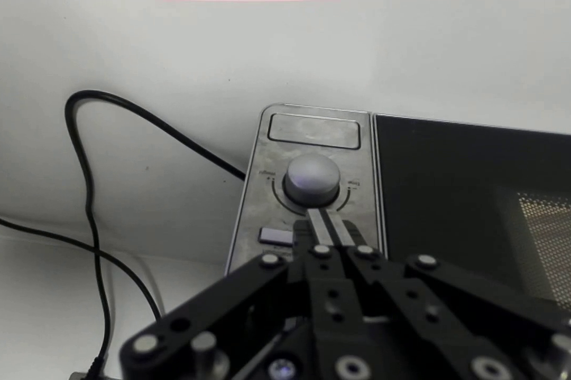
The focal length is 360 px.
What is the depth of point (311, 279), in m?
0.103
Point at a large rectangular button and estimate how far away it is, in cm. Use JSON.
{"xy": [271, 236], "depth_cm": 19.0}
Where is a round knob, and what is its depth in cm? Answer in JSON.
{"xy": [313, 176], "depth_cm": 20.4}
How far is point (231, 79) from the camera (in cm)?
27.0
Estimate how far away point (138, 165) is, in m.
0.369
